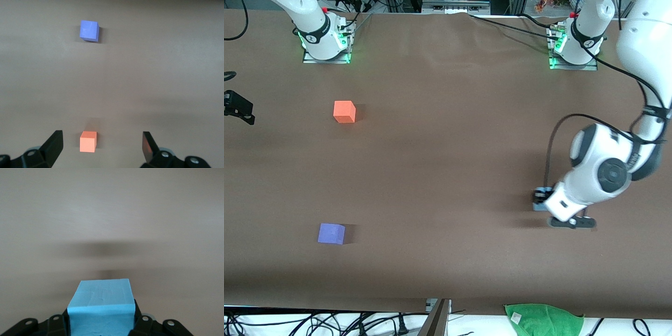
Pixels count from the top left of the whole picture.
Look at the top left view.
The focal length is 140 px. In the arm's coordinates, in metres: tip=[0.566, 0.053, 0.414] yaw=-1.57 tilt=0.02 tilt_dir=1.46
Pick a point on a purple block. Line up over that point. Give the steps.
Purple block: at (89, 30)
Going straight down, the gripper lands at: (111, 87)
Gap right in the image: about -0.074 m
Gap up in the image: about 0.218 m
Image right, in the arm's axes = (cos(yaw), sin(yaw)) = (cos(-1.57), sin(-1.57)) = (0.001, -1.000)
Image up, in the arm's axes = (-sin(yaw), cos(yaw)) = (1.000, 0.001)
Move = gap right * image right + gap up * image up = -0.074 * (0.001, -1.000) + 0.218 * (1.000, 0.001) = (0.218, 0.074) m
New position = tip + move = (0.566, 0.053) + (0.218, 0.074) = (0.784, 0.127) m
Length of the move = sqrt(0.218^2 + 0.074^2) = 0.230 m
Already lined up (within 0.02 m)? 0.230 >= 0.02, so no
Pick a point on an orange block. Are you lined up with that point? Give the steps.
Orange block: at (88, 141)
Going straight down, the gripper lands at: (111, 87)
Gap right in the image: about -0.097 m
Gap up in the image: about -0.212 m
Image right, in the arm's axes = (cos(yaw), sin(yaw)) = (cos(-1.57), sin(-1.57)) = (0.001, -1.000)
Image up, in the arm's axes = (-sin(yaw), cos(yaw)) = (1.000, 0.001)
Move = gap right * image right + gap up * image up = -0.097 * (0.001, -1.000) + (-0.212) * (1.000, 0.001) = (-0.212, 0.097) m
New position = tip + move = (0.566, 0.053) + (-0.212, 0.097) = (0.354, 0.150) m
Length of the move = sqrt((-0.212)^2 + 0.097^2) = 0.233 m
Lined up (within 0.02 m)? 0.233 >= 0.02, so no
